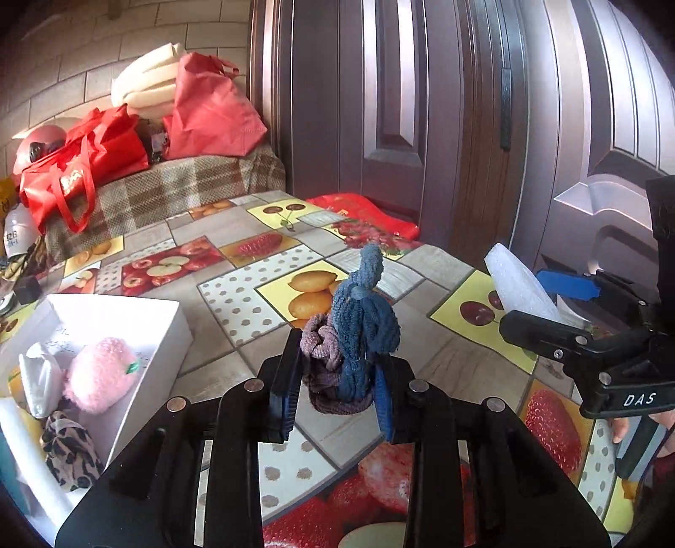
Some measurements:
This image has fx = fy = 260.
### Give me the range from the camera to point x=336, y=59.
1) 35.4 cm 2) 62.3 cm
2) 62.3 cm

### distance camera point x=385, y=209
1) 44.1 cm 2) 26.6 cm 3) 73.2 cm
3) 73.2 cm

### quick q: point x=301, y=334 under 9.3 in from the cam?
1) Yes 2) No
1) Yes

